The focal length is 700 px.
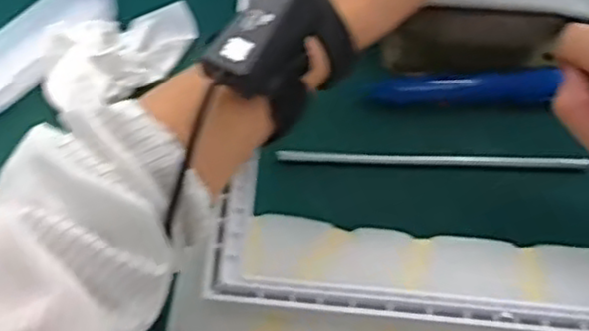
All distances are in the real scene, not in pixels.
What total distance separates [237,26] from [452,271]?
7.79 inches

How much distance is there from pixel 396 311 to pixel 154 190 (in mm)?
150

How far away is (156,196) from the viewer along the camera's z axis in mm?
333

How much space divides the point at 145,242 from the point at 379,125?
0.231 m

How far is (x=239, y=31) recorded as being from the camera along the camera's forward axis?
1.143 ft

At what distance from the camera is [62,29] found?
486 mm

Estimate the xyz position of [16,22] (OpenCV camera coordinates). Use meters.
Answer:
(-0.210, -0.108, 0.506)

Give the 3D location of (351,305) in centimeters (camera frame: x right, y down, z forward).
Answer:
(2.9, 7.5, 39.2)

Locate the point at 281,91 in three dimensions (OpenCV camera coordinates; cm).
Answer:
(-0.9, -4.1, 38.8)

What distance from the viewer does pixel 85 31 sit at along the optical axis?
0.499m

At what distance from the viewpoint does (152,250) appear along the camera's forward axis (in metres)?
0.325

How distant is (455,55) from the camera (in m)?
0.522

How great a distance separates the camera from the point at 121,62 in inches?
19.52

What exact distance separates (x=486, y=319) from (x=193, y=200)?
0.556ft

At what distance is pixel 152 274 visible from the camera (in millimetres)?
324

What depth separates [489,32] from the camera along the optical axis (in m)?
0.512
